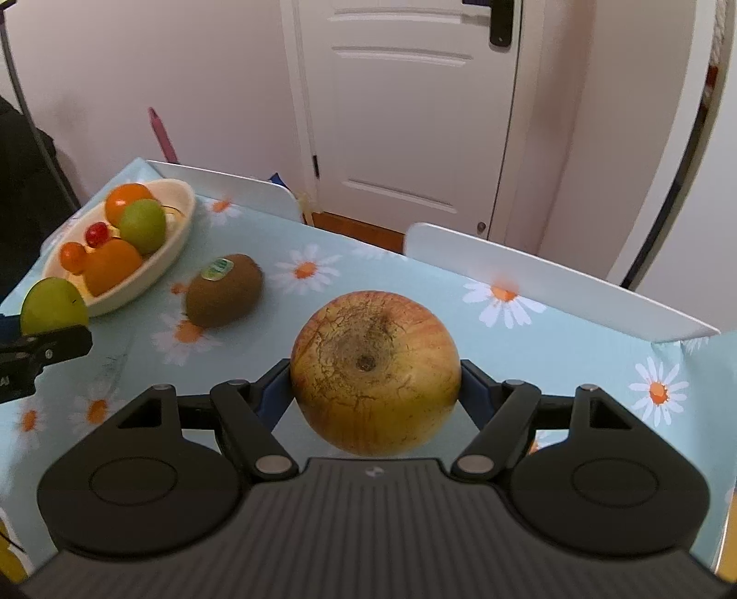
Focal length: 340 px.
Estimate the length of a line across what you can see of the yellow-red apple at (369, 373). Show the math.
True span ≈ 5.9 cm
Opposite edges: (290, 373), (461, 373)
Apparent span = 461 - 290 = 171 px
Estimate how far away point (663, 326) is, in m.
0.184
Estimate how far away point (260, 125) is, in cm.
110.9
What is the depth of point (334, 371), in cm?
10.7
